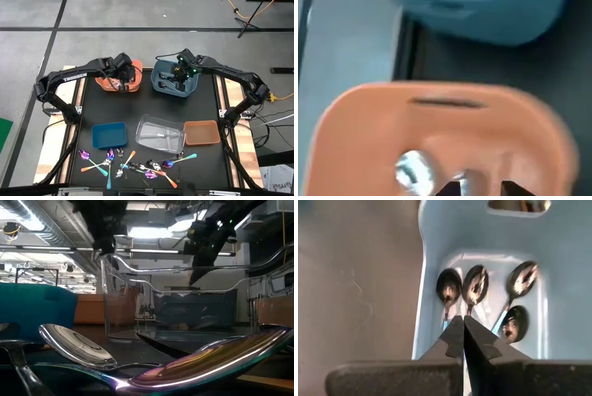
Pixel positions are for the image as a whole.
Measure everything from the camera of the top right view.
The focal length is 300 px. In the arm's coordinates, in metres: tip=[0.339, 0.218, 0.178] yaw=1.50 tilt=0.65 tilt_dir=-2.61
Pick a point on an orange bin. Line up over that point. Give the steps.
Orange bin: pixel (368, 138)
Going straight down, the gripper lands at: (542, 193)
Offset right in the picture ≈ -0.141 m
Offset up in the picture ≈ 0.049 m
Picture right, in the arm's axes = (cos(yaw), sin(yaw)) = (cos(1.50), sin(1.50)) = (0.071, 0.997)
Picture up, in the arm's axes = (-sin(yaw), cos(yaw)) = (-0.997, 0.071)
Move = offset right · picture right + offset up · picture up = -0.141 · (0.071, 0.997) + 0.049 · (-0.997, 0.071) = (-0.059, -0.137) m
Target = tip + move = (0.339, 0.218) + (-0.059, -0.137) = (0.280, 0.081) m
Length of the move = √((-0.059)² + (-0.137)²) = 0.149 m
Already lined up (within 0.02 m)? 0.149 ≥ 0.02, so no
